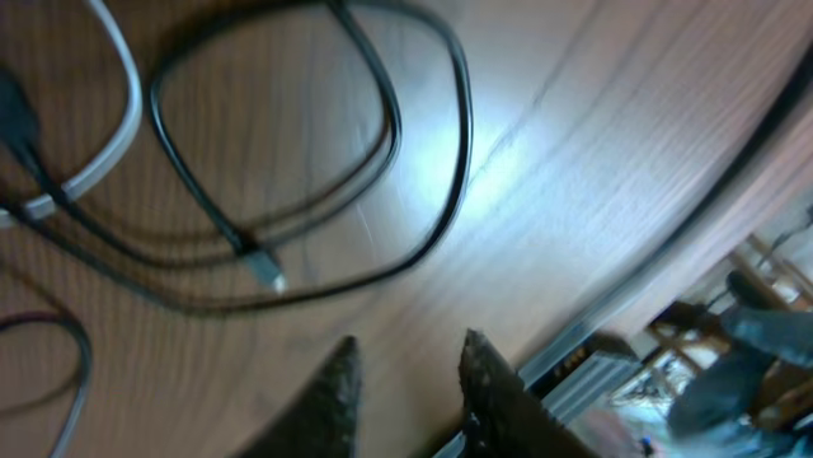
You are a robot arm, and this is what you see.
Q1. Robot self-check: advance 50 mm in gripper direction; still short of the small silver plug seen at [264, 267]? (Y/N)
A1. Y.

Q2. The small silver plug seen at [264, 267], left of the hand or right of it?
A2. Left.

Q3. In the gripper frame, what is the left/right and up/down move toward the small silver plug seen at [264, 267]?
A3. 68 mm left and 31 mm down.

